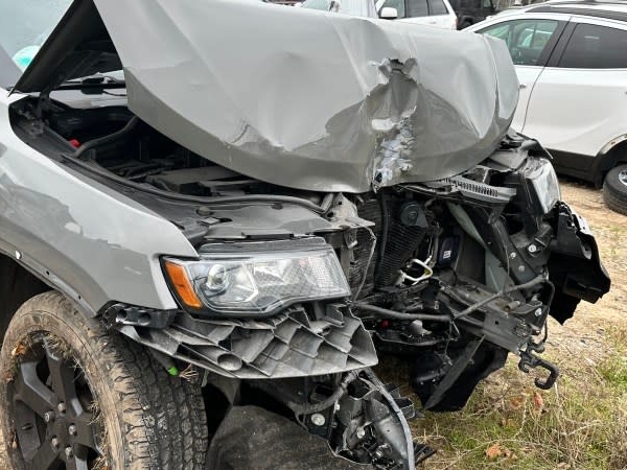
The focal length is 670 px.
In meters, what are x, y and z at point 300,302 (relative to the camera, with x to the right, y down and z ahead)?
(-0.04, 0.18, 1.77)

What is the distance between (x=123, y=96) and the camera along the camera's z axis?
2.64m

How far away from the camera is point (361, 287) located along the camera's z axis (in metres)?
2.34

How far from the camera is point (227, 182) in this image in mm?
2233

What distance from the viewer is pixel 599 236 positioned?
5.62m

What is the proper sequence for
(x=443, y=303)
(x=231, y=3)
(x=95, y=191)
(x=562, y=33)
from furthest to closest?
(x=562, y=33)
(x=443, y=303)
(x=231, y=3)
(x=95, y=191)

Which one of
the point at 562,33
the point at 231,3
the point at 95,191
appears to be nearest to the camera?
the point at 95,191

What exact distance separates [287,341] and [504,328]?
4.00ft

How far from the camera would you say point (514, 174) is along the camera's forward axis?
2.76m

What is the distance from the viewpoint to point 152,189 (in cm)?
200

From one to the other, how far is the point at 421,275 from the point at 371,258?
1.60 feet

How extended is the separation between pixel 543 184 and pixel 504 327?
613 millimetres

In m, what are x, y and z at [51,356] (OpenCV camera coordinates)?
(-0.81, 0.38, 2.01)

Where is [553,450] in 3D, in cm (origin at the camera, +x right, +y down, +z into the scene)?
(99, 90, 287)

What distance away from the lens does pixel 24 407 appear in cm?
225

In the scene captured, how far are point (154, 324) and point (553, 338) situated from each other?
2.87 m

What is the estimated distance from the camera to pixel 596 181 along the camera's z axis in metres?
6.57

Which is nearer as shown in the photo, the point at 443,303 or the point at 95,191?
the point at 95,191

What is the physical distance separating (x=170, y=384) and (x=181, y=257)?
0.40 metres

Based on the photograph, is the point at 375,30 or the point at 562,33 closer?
the point at 375,30

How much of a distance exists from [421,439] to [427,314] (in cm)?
64

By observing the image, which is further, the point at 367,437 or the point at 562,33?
the point at 562,33

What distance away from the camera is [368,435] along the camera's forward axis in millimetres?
1959
